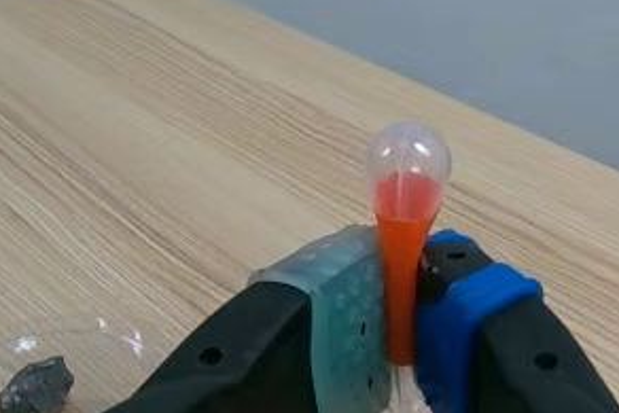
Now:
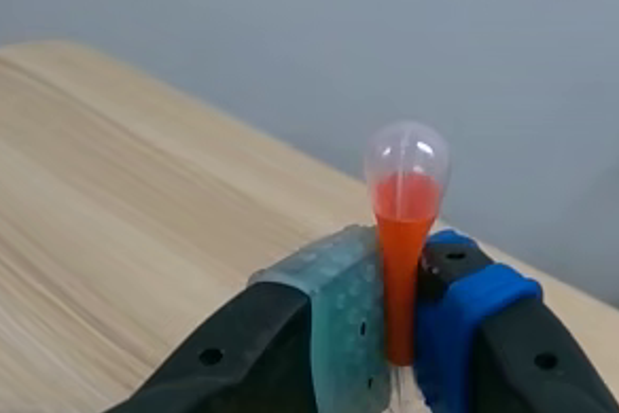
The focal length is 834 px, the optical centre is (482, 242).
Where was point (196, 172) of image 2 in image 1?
[266, 88]
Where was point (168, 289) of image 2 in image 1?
[235, 203]
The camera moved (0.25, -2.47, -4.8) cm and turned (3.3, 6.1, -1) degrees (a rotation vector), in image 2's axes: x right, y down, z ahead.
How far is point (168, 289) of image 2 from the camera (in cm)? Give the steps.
Same point in image 1: (235, 203)
Lens distortion: small
Without the rotation = (235, 203) rotated by (-3.3, -6.1, 1) degrees = (136, 245)
Parallax in y = 245 − 289 = -44 px
Pixels from centre = 245 − 242 = 3 px
Depth = (focal length × move down − pixels from centre × move ahead) ÷ parallax = (834 × (-2.47) − 3 × (-4.8)) ÷ (-44) = (-2059.98 − (-14.4)) ÷ (-44) = -2045.58 ÷ (-44) = 46.5 cm
